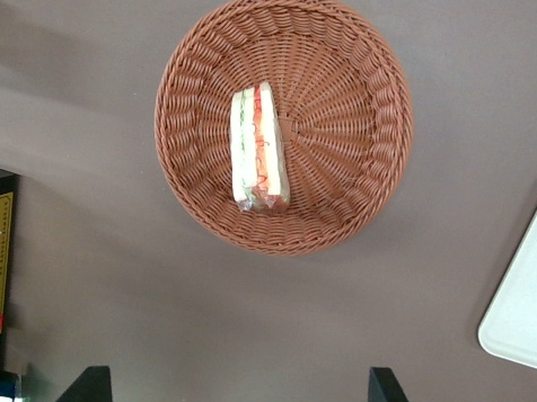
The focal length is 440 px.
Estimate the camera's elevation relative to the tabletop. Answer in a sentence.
It's 56.1 centimetres up.
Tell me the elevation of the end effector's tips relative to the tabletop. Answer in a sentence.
The drop is 42.2 centimetres.
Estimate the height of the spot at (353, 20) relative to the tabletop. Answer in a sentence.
It's 5.2 centimetres up.
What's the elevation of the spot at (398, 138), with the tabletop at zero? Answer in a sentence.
It's 5.4 centimetres up.
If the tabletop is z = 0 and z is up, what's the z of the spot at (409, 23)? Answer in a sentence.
Its height is 0.0 centimetres.
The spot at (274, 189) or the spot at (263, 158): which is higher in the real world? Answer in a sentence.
It's the spot at (274, 189).
